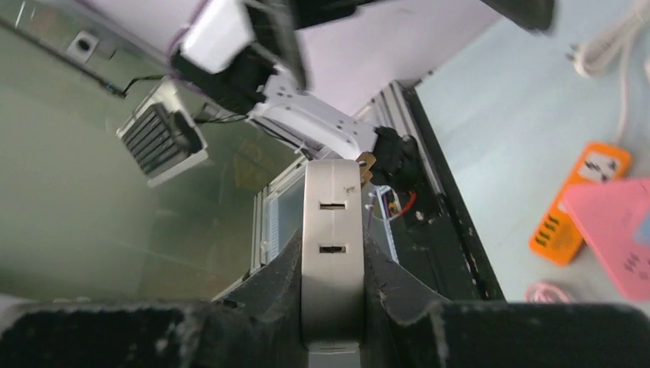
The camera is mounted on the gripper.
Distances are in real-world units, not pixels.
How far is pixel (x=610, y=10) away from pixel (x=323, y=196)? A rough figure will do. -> 68 cm
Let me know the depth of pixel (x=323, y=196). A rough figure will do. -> 11 cm
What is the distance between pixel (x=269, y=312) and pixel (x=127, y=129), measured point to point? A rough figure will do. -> 112 cm
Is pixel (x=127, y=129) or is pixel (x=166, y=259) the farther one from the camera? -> Pixel (x=166, y=259)
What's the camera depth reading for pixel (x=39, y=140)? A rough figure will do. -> 133 cm
